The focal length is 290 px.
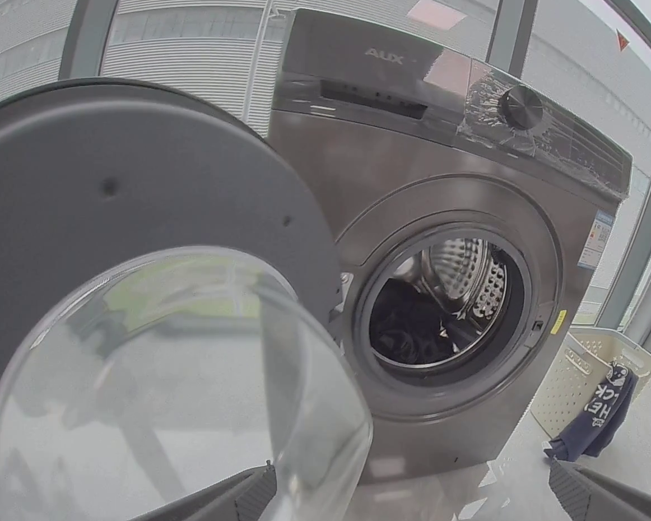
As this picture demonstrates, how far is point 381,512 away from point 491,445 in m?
0.33

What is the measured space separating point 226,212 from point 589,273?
59.2 cm

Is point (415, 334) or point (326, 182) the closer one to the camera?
point (326, 182)

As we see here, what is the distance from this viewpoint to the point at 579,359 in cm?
60.3

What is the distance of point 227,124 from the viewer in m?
0.17

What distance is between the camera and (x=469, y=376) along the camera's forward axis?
1.562ft

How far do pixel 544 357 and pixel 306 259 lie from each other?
53.8 centimetres

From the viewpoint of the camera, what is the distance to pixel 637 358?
611 mm

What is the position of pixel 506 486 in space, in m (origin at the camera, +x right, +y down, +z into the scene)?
(0.449, 0.591, 0.513)

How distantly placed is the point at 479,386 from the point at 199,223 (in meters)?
0.56

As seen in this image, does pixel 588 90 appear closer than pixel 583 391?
No

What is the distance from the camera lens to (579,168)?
333mm

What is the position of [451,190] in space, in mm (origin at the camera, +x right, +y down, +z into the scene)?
(159, -97, 360)

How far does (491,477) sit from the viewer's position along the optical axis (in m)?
0.55

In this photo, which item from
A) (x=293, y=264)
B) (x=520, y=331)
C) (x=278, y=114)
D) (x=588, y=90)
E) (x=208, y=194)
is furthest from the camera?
(x=588, y=90)

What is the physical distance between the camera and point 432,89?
305mm

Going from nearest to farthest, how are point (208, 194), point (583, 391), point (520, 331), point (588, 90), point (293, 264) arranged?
point (208, 194)
point (293, 264)
point (520, 331)
point (583, 391)
point (588, 90)

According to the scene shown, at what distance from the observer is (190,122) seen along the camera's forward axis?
14.2cm

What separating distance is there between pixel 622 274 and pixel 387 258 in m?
2.14

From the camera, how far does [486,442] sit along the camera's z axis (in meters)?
0.55

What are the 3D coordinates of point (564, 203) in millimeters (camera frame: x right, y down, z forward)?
(362, -109, 361)

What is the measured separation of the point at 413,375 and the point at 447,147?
0.41m

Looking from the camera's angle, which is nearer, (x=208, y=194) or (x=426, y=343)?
(x=208, y=194)
